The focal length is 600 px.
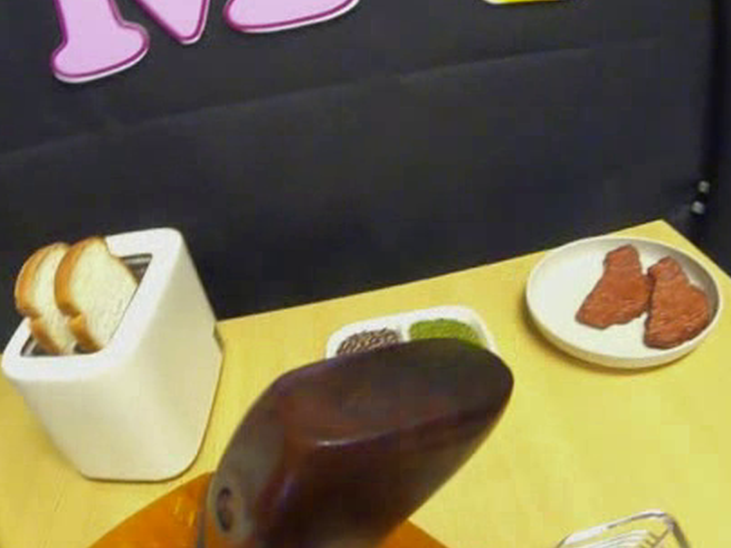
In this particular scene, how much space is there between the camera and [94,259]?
422mm

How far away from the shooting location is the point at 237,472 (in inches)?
3.03

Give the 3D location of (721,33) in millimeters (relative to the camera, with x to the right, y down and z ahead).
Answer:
(592, -401, 719)

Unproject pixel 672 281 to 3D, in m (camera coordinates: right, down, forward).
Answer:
(0.320, 0.015, 0.542)

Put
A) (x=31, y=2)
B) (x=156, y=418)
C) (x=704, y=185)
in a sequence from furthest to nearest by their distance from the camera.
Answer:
(x=704, y=185), (x=31, y=2), (x=156, y=418)

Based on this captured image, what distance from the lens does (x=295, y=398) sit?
0.222ft

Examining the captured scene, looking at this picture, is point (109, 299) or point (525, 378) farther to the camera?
point (525, 378)

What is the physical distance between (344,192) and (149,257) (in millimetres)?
291

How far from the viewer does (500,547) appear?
14.13 inches

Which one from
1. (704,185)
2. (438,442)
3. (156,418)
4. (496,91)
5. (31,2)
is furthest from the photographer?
(704,185)

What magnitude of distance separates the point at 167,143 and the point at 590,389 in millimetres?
528

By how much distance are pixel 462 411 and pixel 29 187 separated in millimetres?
673

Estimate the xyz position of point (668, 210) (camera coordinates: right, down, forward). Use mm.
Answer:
(525, -107, 892)

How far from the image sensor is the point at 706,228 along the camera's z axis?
90.6 cm

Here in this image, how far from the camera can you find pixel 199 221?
677 mm

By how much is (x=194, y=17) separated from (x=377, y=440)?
61.5 centimetres

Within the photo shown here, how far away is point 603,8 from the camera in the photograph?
2.210ft

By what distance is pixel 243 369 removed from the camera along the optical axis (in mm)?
575

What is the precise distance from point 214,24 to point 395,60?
216 millimetres

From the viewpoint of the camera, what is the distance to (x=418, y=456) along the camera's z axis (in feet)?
0.218

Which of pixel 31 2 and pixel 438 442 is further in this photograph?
pixel 31 2

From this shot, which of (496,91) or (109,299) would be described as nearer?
(109,299)

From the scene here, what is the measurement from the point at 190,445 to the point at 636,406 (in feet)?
1.235
